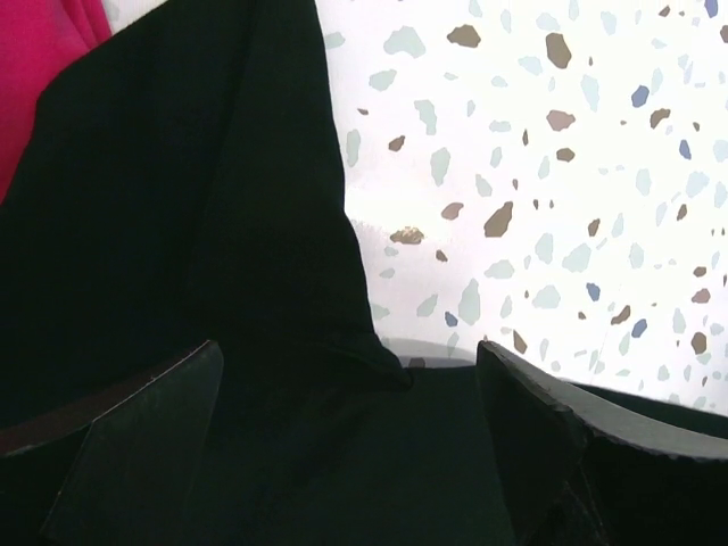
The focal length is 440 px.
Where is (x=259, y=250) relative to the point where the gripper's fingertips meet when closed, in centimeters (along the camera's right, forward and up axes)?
(-4.3, 5.3, 3.6)

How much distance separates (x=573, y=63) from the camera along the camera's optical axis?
25.6 cm

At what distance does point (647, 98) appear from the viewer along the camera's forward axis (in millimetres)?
280

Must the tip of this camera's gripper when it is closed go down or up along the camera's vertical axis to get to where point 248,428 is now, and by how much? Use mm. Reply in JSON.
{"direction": "down", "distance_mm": 51}

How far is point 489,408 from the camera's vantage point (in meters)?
0.132

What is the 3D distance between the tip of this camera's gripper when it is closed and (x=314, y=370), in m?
0.081

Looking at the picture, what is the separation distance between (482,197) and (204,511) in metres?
0.219

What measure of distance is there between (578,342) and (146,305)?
0.854ft

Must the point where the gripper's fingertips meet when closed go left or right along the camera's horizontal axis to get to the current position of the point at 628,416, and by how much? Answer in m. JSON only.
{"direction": "right", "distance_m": 0.057}

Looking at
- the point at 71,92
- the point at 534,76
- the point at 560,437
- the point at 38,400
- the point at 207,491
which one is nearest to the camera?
the point at 560,437

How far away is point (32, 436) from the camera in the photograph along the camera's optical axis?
73 mm

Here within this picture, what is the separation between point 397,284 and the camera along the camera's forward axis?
0.240 m

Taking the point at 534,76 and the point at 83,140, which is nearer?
the point at 83,140

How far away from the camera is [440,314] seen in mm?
253

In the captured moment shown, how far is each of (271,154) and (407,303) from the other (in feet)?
0.347

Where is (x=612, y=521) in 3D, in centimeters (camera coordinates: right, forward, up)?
(3.7, 6.7, -3.7)

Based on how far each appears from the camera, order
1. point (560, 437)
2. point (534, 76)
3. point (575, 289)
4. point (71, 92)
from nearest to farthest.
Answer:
point (560, 437), point (71, 92), point (534, 76), point (575, 289)

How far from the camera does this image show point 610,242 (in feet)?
0.951

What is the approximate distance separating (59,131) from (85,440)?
0.422 ft

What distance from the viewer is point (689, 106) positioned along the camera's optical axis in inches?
11.58

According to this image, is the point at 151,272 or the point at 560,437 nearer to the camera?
the point at 560,437

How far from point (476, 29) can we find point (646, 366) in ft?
0.863

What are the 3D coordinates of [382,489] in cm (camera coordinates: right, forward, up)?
(0.6, 25.3, -12.2)

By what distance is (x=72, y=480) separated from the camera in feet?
0.239

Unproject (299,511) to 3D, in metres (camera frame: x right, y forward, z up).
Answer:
(-0.039, 0.236, -0.126)

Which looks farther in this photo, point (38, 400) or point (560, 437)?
point (38, 400)

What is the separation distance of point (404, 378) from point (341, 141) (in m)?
0.126
